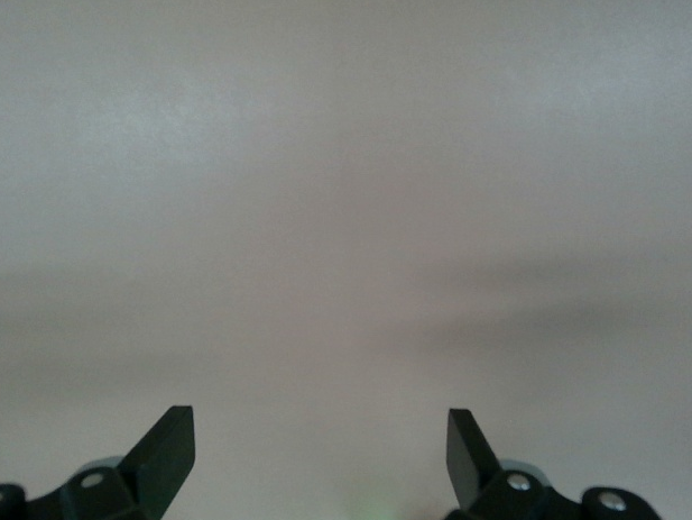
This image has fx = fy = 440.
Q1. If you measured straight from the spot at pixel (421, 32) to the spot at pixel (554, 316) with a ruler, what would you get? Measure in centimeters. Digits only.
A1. 38.8

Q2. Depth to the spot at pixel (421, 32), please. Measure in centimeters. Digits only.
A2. 49.3

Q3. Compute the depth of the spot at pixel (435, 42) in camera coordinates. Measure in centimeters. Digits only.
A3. 49.5

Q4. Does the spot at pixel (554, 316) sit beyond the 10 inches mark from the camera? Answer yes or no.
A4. Yes.

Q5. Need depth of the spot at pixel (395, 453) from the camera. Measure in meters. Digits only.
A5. 0.599

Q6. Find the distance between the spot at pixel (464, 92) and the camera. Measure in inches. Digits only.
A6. 19.9

